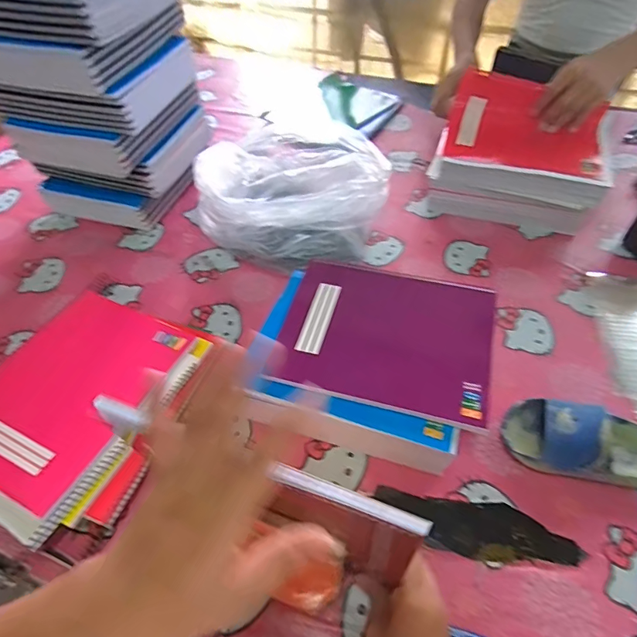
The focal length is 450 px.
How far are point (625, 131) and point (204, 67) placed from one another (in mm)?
1055

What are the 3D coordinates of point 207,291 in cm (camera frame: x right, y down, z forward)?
(-17.1, -4.2, 68.8)

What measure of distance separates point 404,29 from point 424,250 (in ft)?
4.194

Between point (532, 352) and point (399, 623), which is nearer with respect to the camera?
point (399, 623)

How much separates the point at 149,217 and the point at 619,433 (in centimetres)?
75.7

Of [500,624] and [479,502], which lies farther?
[479,502]

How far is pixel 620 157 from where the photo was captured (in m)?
0.913

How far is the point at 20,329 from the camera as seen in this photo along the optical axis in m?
0.641

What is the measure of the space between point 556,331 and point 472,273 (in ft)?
0.491

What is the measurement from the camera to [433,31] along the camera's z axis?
1.578 meters

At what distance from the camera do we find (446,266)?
28.33 inches

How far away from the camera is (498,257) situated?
72.3 cm

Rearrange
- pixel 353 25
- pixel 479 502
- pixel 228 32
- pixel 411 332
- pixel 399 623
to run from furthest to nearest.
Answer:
pixel 228 32 > pixel 353 25 > pixel 411 332 > pixel 479 502 > pixel 399 623

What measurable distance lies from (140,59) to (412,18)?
1.280 meters

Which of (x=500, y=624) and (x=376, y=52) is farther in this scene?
(x=376, y=52)

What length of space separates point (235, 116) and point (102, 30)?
486 mm

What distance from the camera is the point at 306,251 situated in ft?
2.237

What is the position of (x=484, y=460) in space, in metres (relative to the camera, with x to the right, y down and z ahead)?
(0.189, 0.161, 0.507)

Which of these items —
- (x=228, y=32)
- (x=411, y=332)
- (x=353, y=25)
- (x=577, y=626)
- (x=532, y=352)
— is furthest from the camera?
(x=228, y=32)

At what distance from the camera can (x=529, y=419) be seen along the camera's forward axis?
0.528 meters

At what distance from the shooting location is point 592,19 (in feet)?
3.172

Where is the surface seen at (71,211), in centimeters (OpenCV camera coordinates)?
(-45.6, -19.8, 82.2)

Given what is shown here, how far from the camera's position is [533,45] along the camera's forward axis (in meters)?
1.070
